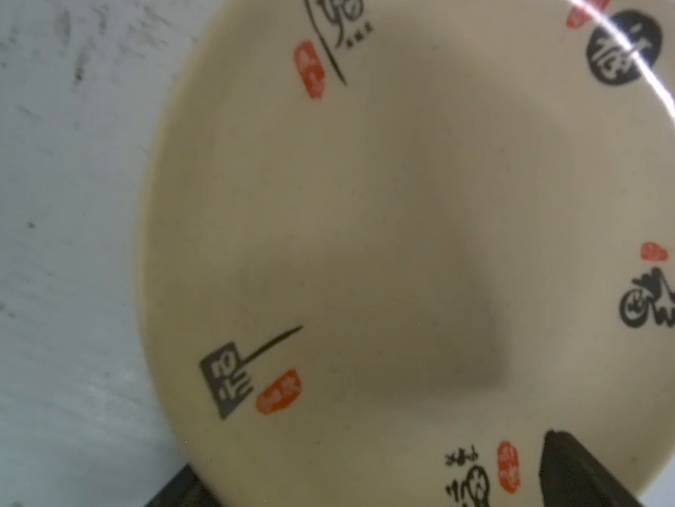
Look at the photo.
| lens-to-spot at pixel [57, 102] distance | 3.4 inches. |
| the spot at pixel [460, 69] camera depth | 3.5 inches. |
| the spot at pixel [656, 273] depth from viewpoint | 4.1 inches. |
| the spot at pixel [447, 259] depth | 3.9 inches. |
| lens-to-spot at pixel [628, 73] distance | 3.6 inches. |
